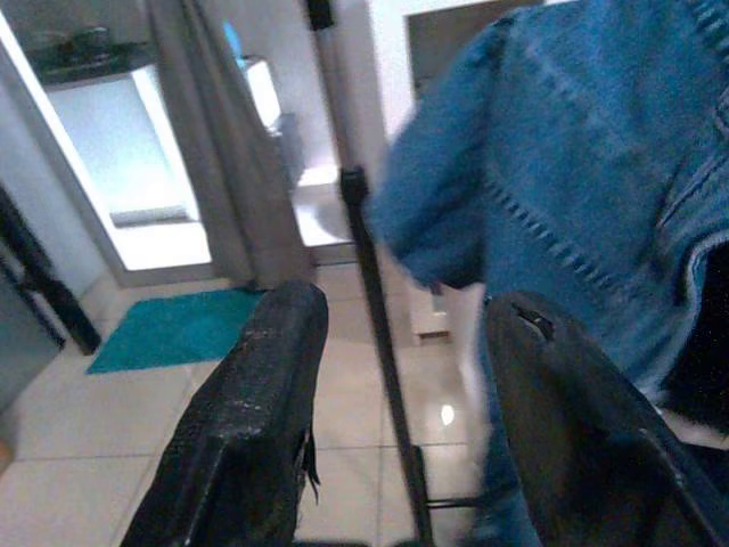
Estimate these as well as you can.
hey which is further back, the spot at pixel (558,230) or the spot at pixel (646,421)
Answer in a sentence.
The spot at pixel (558,230) is the farther one.
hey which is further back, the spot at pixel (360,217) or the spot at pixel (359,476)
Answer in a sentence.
The spot at pixel (359,476) is the farther one.
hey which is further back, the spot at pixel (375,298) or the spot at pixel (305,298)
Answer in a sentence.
The spot at pixel (375,298) is the farther one.
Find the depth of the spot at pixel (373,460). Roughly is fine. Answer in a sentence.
Its depth is about 959 mm.
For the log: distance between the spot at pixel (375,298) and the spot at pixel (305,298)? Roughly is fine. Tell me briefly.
Straight line: 433 mm.
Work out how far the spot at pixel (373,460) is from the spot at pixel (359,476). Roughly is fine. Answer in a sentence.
That's roughly 44 mm.
